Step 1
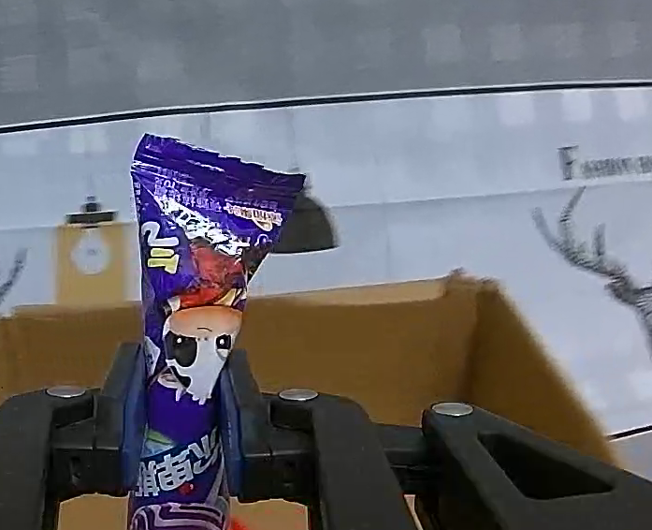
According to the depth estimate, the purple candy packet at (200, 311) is 0.131 m from the camera.
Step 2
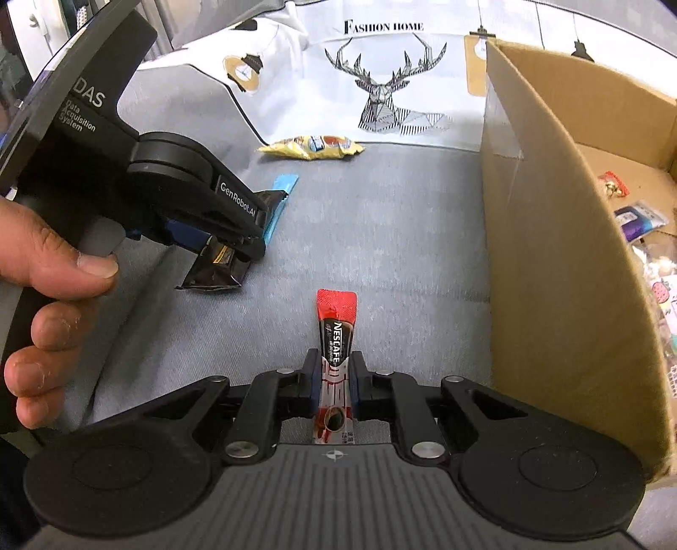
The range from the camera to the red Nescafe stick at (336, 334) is 0.135 m.
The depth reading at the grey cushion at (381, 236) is 0.247 m.
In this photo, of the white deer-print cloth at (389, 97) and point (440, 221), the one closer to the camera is point (440, 221).
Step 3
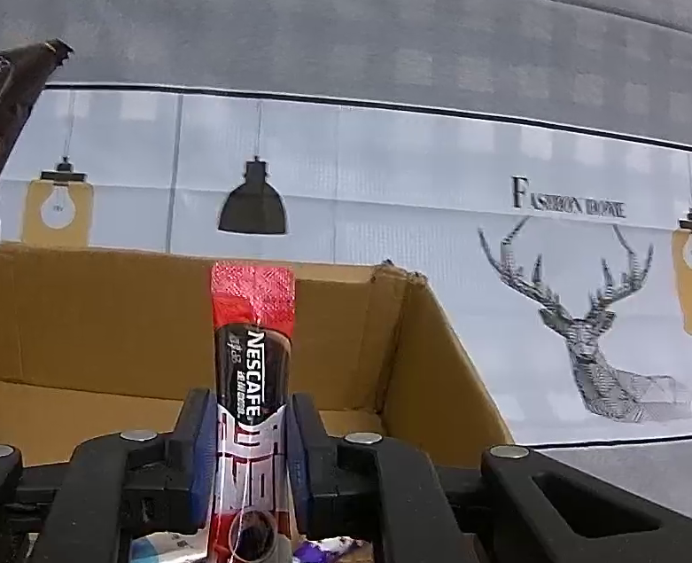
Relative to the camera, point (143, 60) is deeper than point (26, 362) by 0.151 m.
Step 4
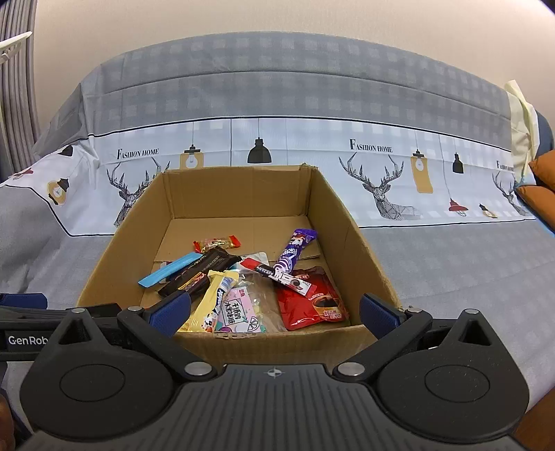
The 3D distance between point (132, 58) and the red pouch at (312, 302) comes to 0.758 m.
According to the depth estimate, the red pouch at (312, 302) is 0.298 m from the camera.
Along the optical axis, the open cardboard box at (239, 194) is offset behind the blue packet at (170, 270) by 0.131 m.
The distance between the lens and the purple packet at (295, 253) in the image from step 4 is 0.364 m.
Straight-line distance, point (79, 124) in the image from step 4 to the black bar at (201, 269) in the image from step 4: 0.641 m.
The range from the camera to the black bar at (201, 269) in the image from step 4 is 0.330 m.
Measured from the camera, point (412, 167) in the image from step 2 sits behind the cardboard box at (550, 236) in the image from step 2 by 0.199 m.
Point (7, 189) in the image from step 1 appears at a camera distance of 0.531 m.
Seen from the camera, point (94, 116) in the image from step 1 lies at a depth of 0.543 m.
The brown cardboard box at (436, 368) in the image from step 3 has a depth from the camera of 0.339 m.
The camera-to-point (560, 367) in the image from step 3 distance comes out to 0.542 m.
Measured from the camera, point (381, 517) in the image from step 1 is 0.070 m away.
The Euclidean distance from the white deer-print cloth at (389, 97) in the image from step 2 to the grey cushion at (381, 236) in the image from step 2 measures 0.264 m.
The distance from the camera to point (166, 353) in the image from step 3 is 0.392 m.
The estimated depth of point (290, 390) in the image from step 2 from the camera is 0.095 m.
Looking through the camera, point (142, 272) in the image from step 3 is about 0.366 m away.
